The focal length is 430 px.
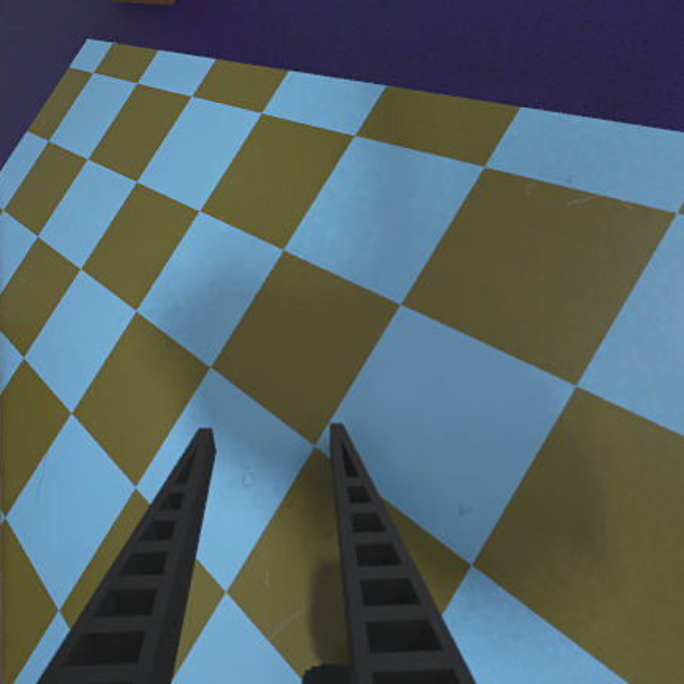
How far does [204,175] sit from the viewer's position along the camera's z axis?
18.7 cm

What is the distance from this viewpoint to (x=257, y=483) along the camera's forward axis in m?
0.135

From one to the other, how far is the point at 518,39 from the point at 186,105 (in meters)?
1.302

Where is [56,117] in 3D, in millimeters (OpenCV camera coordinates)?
(-182, -143, 254)

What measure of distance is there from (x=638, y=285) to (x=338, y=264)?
84 millimetres

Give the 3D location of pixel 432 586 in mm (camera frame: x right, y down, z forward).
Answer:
(22, 62, 111)

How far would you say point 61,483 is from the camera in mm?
165

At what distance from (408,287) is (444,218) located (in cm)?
2.5

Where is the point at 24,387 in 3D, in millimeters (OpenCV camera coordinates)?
(-151, 21, 191)

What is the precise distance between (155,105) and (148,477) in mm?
191

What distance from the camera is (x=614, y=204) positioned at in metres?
0.122

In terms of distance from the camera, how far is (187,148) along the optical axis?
0.645 feet

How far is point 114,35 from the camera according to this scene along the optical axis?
2026mm

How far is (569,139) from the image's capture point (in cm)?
13.2

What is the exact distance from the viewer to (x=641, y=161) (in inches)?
4.84

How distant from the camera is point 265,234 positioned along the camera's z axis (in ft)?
0.537
